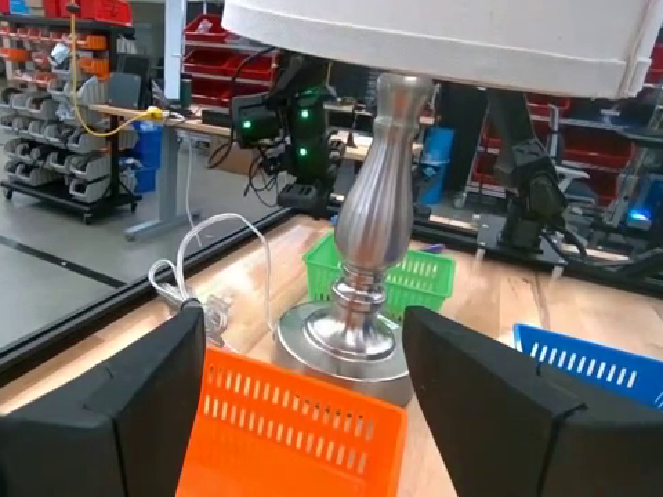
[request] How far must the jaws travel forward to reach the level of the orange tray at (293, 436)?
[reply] 5.5 inches
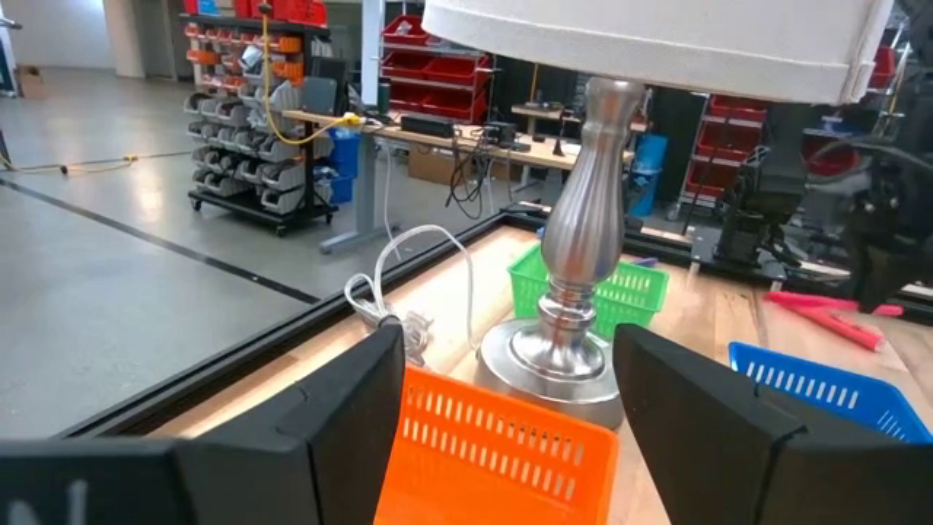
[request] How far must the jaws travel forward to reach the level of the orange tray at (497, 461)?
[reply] 5.6 inches
